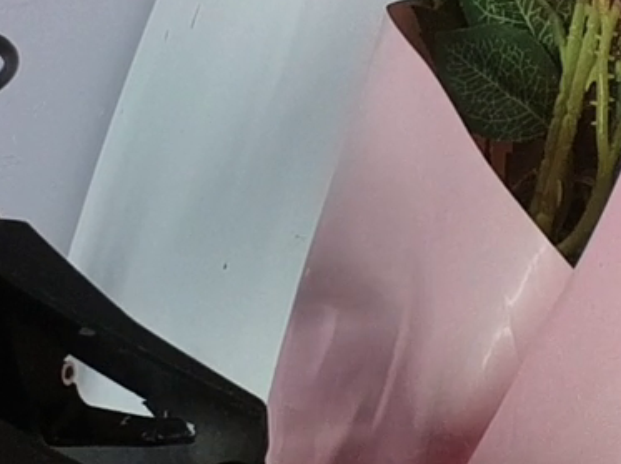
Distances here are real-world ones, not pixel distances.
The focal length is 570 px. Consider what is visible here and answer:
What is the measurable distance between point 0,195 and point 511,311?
58.4 centimetres

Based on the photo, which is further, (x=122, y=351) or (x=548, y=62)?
(x=548, y=62)

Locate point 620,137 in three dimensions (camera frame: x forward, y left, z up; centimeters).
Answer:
(12.0, -7.3, 2.1)

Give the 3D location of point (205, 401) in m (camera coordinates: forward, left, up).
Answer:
(0.106, 0.020, -0.033)

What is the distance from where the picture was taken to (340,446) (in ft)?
0.419

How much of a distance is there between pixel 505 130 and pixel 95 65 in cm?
54.8

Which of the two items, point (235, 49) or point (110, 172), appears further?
point (110, 172)

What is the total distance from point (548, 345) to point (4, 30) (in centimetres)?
61.2

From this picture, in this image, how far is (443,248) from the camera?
4.27 inches

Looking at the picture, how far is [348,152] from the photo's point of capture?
0.467 feet

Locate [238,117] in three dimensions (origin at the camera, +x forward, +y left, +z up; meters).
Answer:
(0.348, 0.044, 0.071)

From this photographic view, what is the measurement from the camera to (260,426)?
0.105 meters

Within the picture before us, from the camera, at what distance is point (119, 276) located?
0.447 m

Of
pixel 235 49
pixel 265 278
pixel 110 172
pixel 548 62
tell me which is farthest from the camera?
pixel 110 172

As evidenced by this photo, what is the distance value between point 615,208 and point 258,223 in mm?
236

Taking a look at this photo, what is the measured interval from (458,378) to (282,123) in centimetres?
22.7

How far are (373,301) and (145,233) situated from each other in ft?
1.074

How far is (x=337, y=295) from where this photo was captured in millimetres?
134

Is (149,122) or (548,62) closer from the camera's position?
(548,62)

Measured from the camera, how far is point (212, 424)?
0.107 metres

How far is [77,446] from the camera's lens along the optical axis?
0.400ft

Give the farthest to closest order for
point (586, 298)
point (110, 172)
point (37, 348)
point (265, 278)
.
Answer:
point (110, 172), point (265, 278), point (37, 348), point (586, 298)

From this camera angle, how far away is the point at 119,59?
0.600 meters
